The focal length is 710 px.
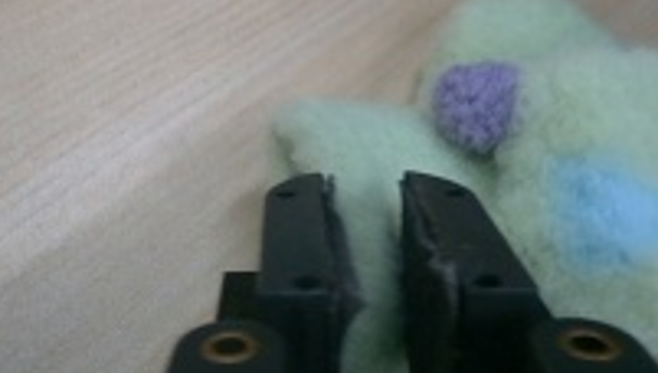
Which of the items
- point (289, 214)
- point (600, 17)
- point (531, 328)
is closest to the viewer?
point (531, 328)

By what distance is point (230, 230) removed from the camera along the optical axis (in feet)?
0.440

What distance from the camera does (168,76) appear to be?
0.472 ft

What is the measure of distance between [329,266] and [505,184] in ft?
0.128

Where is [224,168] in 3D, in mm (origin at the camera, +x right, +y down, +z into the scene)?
(-21, -4, 140)

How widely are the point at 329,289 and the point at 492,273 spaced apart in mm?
17

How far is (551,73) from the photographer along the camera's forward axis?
11.1 cm

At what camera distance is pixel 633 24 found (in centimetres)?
22.4

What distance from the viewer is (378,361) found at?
9.7cm

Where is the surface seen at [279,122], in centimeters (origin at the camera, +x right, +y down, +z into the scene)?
(-1.0, -1.3, 14.0)

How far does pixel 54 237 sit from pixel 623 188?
0.305ft

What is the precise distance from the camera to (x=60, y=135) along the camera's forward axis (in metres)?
0.128

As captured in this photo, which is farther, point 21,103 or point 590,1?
point 590,1

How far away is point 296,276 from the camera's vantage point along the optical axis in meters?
0.077

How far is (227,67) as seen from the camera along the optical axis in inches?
5.95

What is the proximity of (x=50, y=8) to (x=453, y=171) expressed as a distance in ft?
0.281

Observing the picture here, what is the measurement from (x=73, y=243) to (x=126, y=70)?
39 millimetres

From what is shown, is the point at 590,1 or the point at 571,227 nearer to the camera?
the point at 571,227

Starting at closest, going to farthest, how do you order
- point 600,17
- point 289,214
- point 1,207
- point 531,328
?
point 531,328 → point 289,214 → point 1,207 → point 600,17

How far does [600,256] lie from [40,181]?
3.59 inches

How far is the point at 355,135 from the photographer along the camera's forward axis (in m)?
0.121

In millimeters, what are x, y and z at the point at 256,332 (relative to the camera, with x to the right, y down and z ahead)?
(-7, 14, 70)
